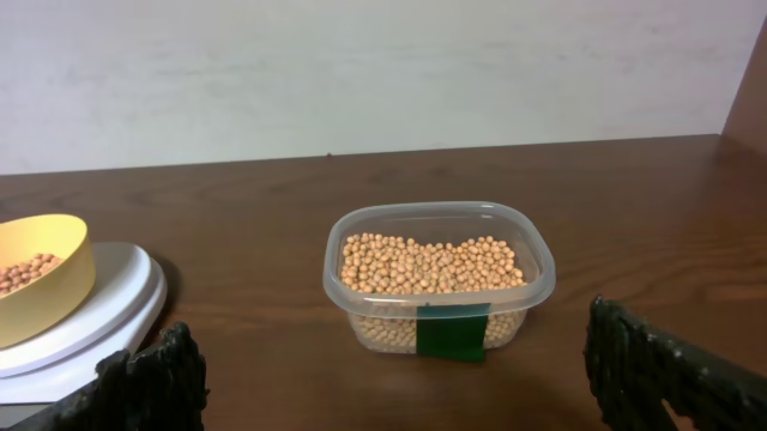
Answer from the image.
How far is the bowl at (36, 305) from where the fingertips are? about 11.2 inches
How far is the green label from where the fingertips are? about 7.2 inches
